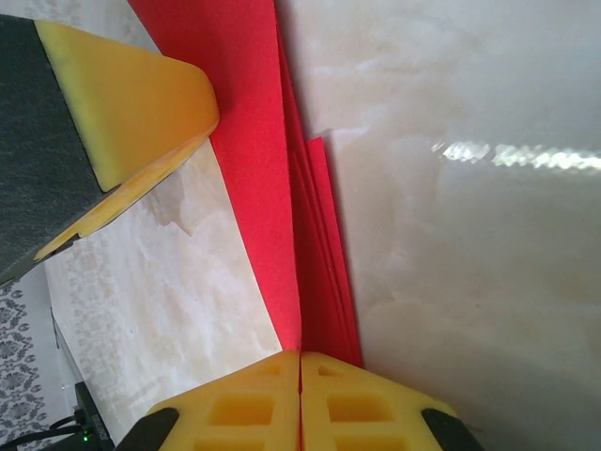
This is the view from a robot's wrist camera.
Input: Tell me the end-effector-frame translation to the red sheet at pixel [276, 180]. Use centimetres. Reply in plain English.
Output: In the tool frame, the red sheet is offset from the fingertips by 0.7 cm left, 4.2 cm up and 2.2 cm forward.
